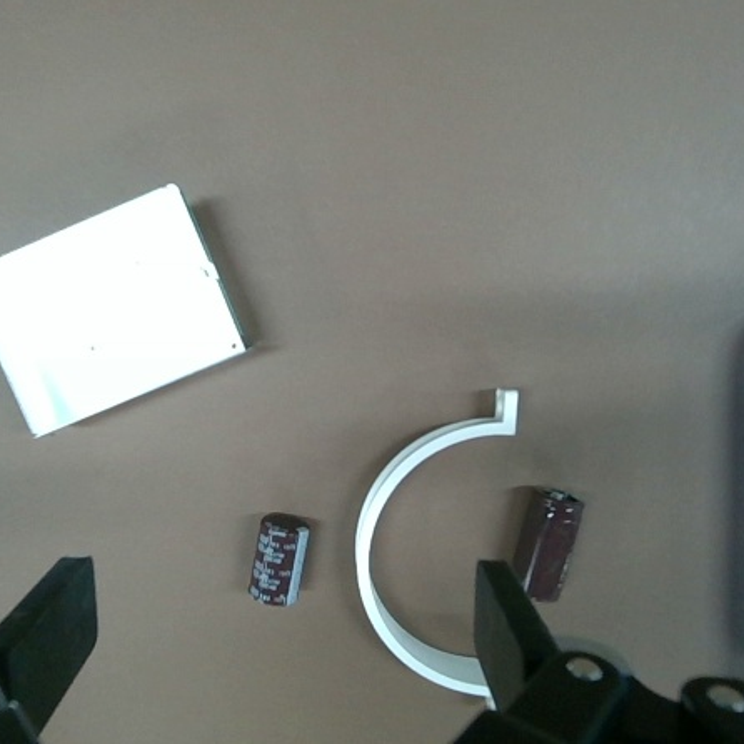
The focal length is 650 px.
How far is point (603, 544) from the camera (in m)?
0.400
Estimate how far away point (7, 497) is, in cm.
40.5
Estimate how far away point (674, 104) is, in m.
0.377
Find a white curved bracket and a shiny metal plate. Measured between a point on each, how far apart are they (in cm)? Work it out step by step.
White curved bracket: pixel (366, 546), depth ≈ 38.5 cm
Shiny metal plate: pixel (102, 307), depth ≈ 35.4 cm
Difference across the image ≈ 20.3 cm
Depth difference = 38.5 − 35.4 = 3.1 cm
Straight-line distance = √(difference across the image² + depth difference²) = √(20.3² + 3.1²) = 20.5 cm
